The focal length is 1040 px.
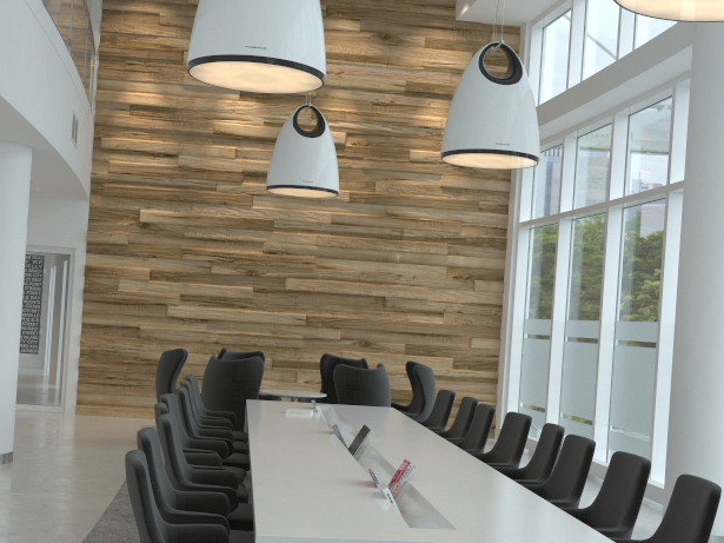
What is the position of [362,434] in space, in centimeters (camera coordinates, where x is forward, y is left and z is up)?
(755, 0, -118)

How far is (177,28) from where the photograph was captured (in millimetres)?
15354

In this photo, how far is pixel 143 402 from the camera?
15.1 metres

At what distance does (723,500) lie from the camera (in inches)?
318

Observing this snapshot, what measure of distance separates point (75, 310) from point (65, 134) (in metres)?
4.64

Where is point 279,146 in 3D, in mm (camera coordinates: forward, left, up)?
(12322, 965, 1457)

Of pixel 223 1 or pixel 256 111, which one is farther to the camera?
pixel 256 111

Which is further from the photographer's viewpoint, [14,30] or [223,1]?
[14,30]

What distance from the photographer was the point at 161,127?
1528cm

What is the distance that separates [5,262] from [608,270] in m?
6.67

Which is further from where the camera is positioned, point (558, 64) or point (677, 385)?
point (558, 64)

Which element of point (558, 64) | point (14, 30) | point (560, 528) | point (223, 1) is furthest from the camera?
point (558, 64)

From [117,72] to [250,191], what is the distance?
2.56 m

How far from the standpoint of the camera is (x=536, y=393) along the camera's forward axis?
574 inches

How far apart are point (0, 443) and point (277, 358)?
573cm

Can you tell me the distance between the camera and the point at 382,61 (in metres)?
15.5

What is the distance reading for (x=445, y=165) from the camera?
15576mm

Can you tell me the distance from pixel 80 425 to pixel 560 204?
6.96 metres

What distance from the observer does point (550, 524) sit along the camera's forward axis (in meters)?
4.62

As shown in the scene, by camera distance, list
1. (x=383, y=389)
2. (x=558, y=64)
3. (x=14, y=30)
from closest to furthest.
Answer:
(x=14, y=30) < (x=383, y=389) < (x=558, y=64)

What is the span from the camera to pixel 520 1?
1461 cm

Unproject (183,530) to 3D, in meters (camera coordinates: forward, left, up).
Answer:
(4.63, 0.80, -1.16)

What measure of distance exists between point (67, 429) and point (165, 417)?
7.73 m
